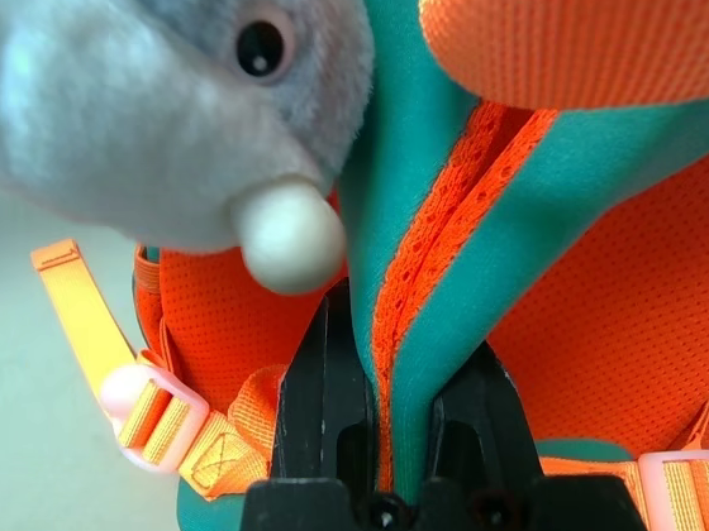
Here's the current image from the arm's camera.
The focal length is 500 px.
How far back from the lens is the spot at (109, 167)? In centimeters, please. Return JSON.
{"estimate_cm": 6.1}
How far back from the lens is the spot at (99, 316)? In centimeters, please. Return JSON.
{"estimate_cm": 28.2}
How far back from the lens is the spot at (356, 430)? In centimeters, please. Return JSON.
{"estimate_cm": 8.0}
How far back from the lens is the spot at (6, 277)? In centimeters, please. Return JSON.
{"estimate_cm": 29.9}
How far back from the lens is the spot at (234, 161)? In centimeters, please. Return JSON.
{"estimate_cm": 6.6}
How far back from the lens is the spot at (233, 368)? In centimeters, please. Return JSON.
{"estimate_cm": 15.3}
